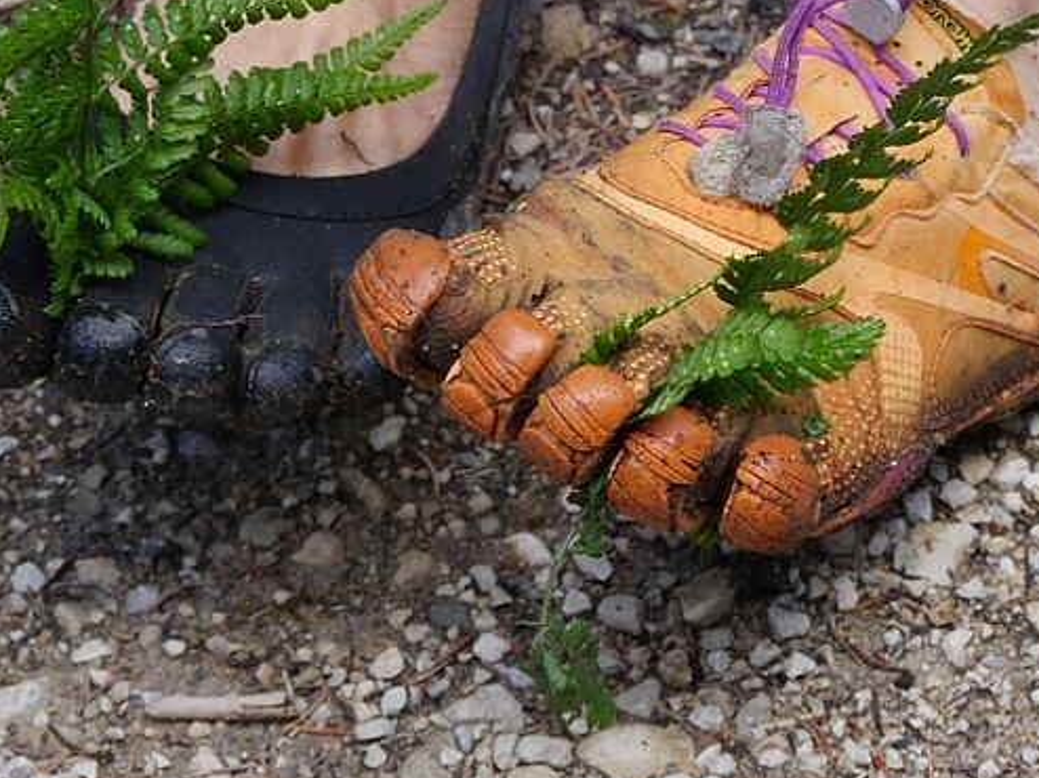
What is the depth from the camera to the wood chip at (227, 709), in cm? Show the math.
Edges: (140, 710), (296, 708)
Physical size across the view ≈ 13.1 cm
Apparent size = √((296 - 140)² + (710 - 708)²) = 156 px
Focal length ≈ 2550 px
Depth = focal length · physical size / apparent size = 2550 · 13.1 / 156 = 214.1 cm
